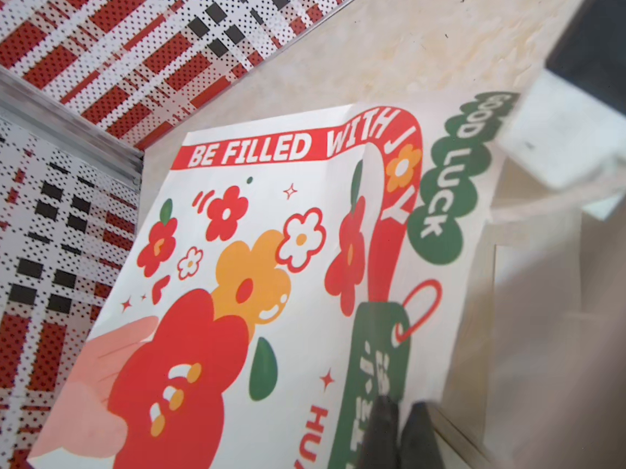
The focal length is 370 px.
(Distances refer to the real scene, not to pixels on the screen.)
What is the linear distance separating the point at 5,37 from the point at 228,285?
1.635 feet

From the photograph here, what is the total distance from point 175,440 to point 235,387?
0.035 metres

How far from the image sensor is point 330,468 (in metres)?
0.130

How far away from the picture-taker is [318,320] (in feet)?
0.520

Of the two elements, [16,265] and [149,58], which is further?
[149,58]

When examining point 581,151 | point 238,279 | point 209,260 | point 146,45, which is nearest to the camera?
point 581,151

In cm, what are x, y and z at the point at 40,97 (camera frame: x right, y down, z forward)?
(-34.3, -17.0, 55.8)

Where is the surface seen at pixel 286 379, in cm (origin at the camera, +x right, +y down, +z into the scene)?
(-0.9, 5.4, 15.8)

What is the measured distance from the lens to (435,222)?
101mm

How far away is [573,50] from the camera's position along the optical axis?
66 mm

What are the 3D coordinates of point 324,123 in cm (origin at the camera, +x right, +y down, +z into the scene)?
(0.8, -6.0, 21.1)

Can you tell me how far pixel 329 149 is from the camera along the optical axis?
0.196 meters

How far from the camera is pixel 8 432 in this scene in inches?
15.93

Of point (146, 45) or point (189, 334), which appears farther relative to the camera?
point (146, 45)

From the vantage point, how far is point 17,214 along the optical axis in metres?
0.503

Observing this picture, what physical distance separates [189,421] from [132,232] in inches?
19.29

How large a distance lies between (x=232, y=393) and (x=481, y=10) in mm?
383

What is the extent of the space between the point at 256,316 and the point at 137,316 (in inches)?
3.73

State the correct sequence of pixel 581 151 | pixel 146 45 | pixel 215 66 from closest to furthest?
pixel 581 151
pixel 146 45
pixel 215 66

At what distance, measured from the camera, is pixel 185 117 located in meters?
0.627

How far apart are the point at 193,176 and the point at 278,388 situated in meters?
0.165

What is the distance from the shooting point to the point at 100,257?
56.2cm
